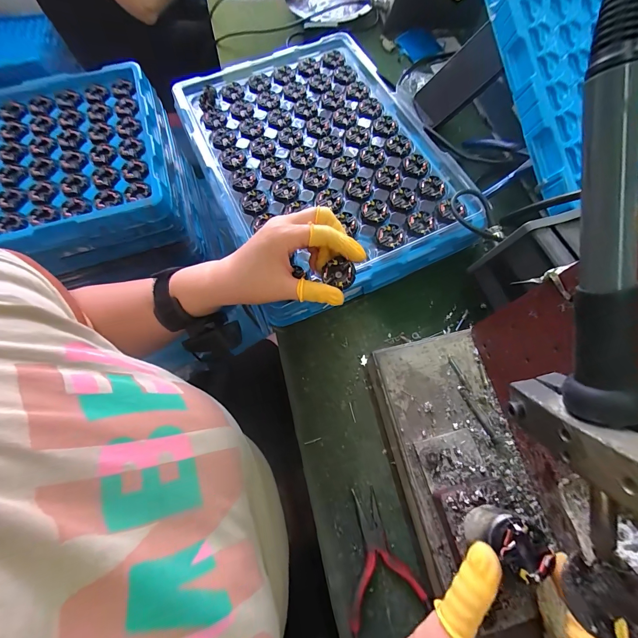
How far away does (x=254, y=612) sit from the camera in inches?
8.44

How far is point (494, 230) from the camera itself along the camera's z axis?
331 mm

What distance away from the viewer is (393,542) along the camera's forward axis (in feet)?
0.963

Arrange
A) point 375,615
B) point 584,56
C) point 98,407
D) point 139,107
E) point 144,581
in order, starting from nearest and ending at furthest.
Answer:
point 144,581
point 98,407
point 375,615
point 584,56
point 139,107

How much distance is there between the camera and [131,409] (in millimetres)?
222

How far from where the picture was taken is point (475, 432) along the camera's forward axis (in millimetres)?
280

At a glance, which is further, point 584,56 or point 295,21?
point 295,21

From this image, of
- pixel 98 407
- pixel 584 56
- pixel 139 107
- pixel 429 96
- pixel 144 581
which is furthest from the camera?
pixel 429 96

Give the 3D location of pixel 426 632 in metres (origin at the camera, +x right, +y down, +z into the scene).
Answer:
(0.061, 0.179, 0.183)

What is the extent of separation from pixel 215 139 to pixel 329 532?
46.5 centimetres

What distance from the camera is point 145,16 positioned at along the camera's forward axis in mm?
614

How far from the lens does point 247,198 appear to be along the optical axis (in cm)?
37.8

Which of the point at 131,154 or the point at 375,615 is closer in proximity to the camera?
the point at 375,615

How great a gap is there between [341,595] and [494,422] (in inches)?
7.86

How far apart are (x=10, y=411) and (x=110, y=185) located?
0.336 m

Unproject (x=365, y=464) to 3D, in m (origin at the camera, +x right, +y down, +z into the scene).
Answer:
(0.046, 0.144, 0.317)

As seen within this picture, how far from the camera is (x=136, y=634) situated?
0.165 m

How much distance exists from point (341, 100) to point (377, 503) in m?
0.490

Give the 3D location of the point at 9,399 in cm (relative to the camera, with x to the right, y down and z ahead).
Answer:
(-16.7, 4.3, 17.3)

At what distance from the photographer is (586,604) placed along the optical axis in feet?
0.422

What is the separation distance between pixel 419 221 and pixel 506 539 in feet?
0.982

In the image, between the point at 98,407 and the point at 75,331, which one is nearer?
the point at 98,407

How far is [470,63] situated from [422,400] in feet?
1.579
